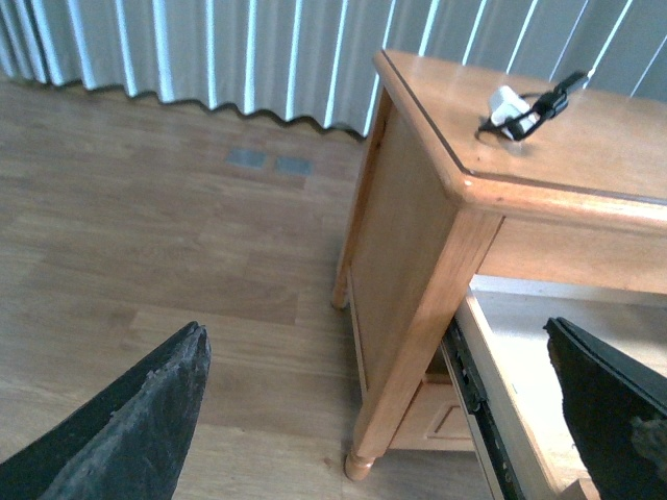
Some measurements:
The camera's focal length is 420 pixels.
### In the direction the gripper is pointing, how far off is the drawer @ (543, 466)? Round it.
Roughly 8 cm.

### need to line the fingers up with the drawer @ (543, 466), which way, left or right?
Hmm, right.

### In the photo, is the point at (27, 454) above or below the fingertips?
In the photo, the point at (27, 454) is below the fingertips.

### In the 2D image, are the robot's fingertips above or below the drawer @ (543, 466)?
In the 2D image, the robot's fingertips are above the drawer @ (543, 466).

